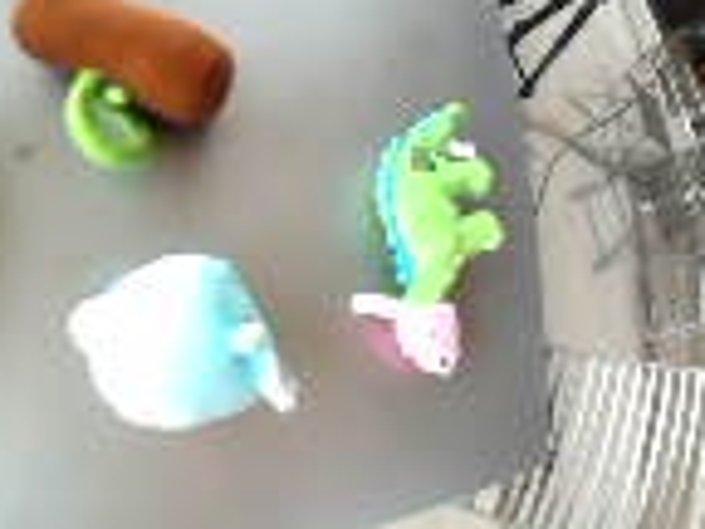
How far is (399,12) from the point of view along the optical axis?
449 millimetres

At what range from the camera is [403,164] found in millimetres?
372

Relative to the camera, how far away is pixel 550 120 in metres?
1.966

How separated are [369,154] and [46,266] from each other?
1.113 feet

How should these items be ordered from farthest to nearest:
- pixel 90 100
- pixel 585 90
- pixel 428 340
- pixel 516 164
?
1. pixel 585 90
2. pixel 516 164
3. pixel 428 340
4. pixel 90 100

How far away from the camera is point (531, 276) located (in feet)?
1.672

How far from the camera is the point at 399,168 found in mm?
375

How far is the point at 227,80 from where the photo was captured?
0.893ft

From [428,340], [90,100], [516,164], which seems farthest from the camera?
[516,164]

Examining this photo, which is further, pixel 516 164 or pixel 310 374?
pixel 516 164

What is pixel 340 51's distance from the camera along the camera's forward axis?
1.338 ft

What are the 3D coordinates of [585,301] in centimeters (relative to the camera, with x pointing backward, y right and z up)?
(-189.3, 134.0, -18.4)

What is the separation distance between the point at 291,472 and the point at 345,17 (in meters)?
0.530

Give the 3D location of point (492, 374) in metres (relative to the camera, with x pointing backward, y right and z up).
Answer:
(-0.463, 0.189, -0.147)

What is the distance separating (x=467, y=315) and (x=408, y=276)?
12.3 centimetres

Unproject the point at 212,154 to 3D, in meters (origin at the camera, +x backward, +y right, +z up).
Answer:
(-0.339, -0.133, 0.107)

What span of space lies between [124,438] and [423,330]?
11.84 inches

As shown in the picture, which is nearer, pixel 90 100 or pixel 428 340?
pixel 90 100

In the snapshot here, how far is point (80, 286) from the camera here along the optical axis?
27.2 centimetres

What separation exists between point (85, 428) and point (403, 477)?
349 mm

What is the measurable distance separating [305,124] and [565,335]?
1945mm

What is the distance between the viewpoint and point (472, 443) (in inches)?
17.39

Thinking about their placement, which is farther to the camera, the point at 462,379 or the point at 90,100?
the point at 462,379
